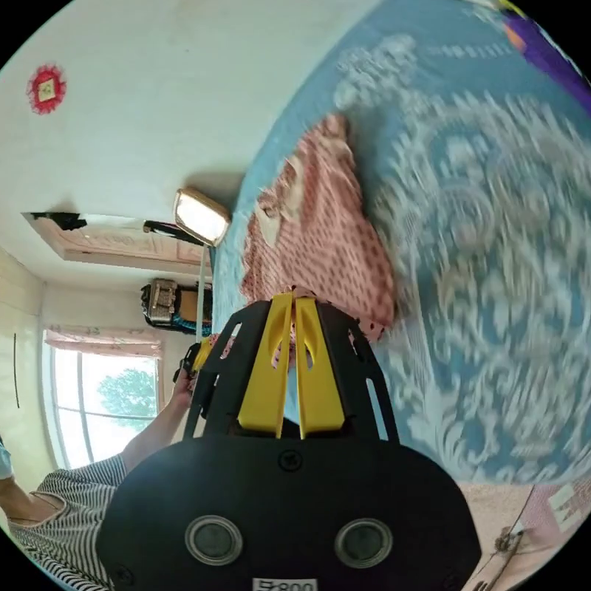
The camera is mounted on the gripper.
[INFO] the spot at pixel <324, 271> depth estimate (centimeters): 30.5
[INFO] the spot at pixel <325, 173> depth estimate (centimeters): 31.7
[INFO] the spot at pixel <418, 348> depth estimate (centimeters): 18.1
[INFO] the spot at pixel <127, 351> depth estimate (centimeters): 230.7
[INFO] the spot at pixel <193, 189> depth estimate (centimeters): 89.7
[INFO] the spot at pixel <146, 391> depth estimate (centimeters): 248.2
